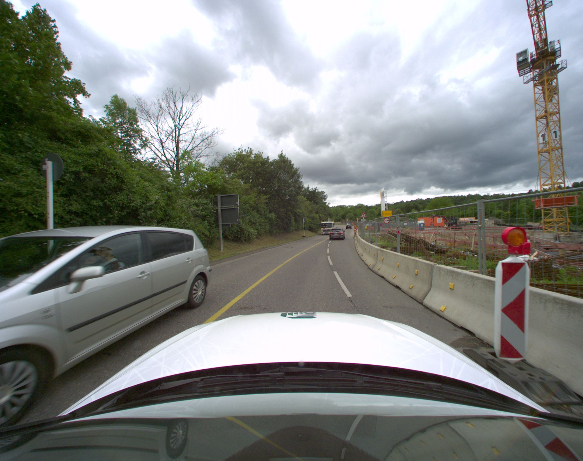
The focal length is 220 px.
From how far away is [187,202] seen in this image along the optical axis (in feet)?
40.3

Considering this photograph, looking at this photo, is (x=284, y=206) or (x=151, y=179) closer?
(x=151, y=179)

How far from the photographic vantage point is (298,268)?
840cm

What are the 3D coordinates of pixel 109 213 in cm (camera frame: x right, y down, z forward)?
(-642, -55, 753)

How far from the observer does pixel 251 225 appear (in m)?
20.4

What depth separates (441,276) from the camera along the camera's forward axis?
4.08m

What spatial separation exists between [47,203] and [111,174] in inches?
83.1

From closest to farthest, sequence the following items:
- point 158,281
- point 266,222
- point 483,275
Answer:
point 158,281 < point 483,275 < point 266,222

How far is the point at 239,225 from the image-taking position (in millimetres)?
16947

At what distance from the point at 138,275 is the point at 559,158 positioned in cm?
4890

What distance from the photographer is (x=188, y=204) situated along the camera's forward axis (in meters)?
12.0

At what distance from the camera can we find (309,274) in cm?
739

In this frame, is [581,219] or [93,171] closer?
[93,171]

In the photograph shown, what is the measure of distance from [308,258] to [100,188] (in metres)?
8.55

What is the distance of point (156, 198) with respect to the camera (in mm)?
7909

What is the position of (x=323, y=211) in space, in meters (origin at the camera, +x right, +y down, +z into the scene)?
(7.88, -5.02, 60.86)

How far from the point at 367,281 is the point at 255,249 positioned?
10232 mm

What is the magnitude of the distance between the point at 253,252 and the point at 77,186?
9.10m

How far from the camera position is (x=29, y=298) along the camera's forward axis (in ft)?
6.32

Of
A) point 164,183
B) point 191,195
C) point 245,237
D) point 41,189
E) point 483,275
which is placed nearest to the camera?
point 41,189

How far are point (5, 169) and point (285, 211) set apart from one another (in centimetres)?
2162

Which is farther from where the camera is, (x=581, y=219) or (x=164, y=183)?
(x=581, y=219)

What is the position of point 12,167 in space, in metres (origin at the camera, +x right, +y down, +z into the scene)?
(-6.69, -1.44, 5.15)
